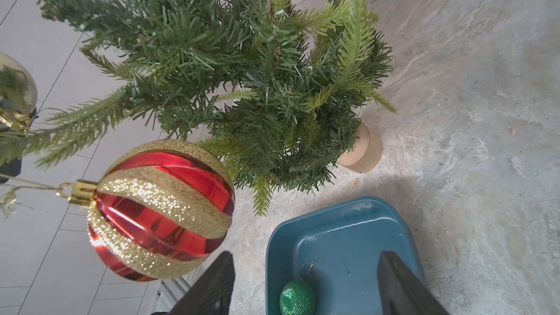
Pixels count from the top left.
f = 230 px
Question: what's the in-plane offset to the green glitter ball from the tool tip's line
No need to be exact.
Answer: Left by 0 inches, down by 11 inches.

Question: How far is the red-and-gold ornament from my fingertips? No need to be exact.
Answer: 4 inches.

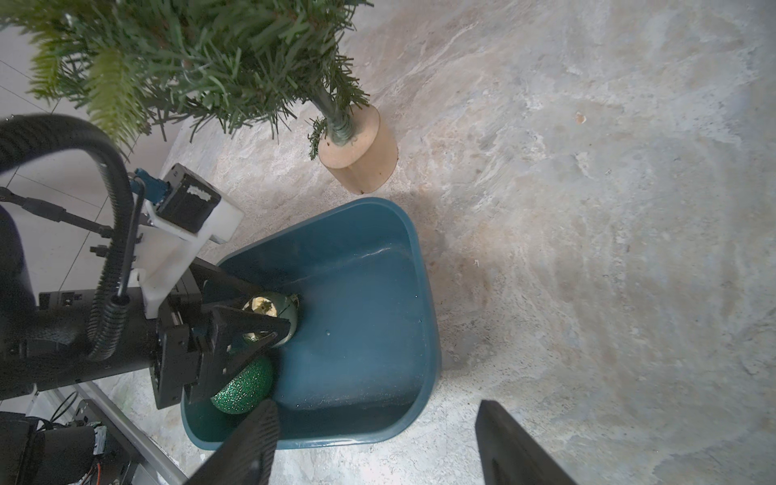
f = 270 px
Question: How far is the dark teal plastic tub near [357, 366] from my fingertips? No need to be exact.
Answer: 7 inches.

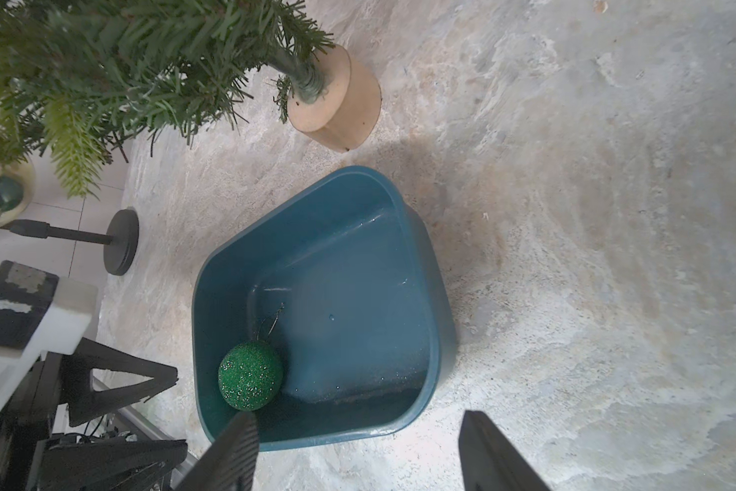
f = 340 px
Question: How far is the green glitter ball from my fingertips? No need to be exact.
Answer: 9 inches.

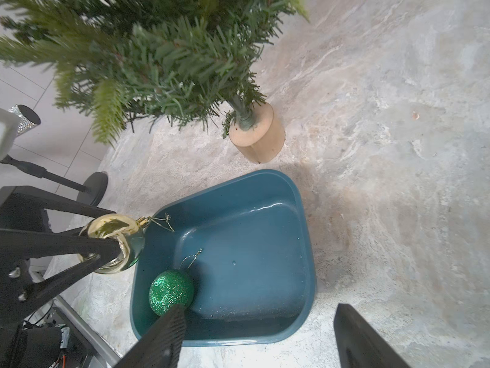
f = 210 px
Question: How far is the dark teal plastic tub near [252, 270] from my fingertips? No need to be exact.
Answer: 7 inches.

